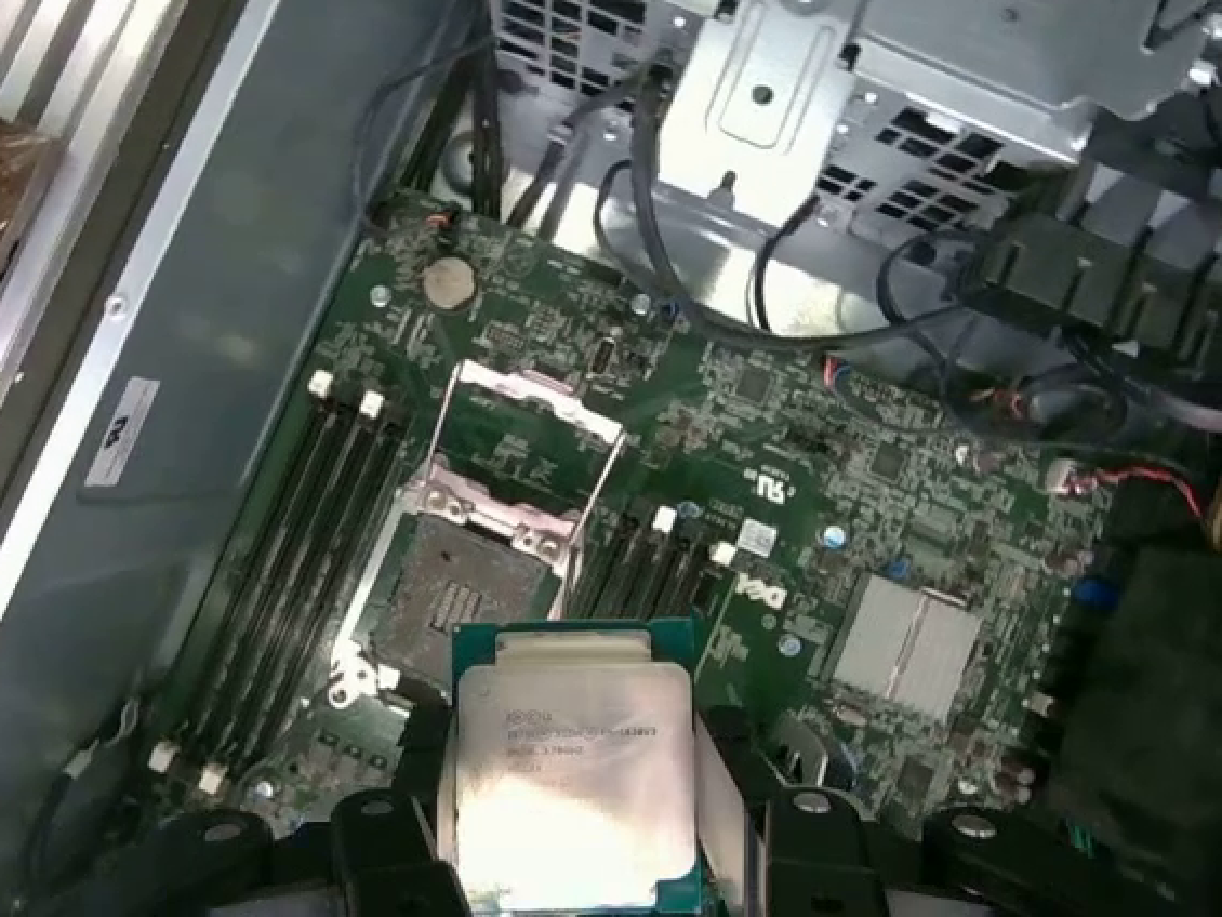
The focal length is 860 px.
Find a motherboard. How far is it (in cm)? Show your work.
Location: (513, 442)
Opposite edges: (260, 473), (1030, 790)
Size in pixels = √((1030 − 260)² + (790 − 473)²) = 833 px
True size ≈ 30.8 cm
Depth = focal length × true size / size in pixels = 860 × 30.8 / 833 = 31.8 cm
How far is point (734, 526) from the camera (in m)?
0.325
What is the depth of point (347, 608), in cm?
32.4
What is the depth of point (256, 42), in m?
0.188
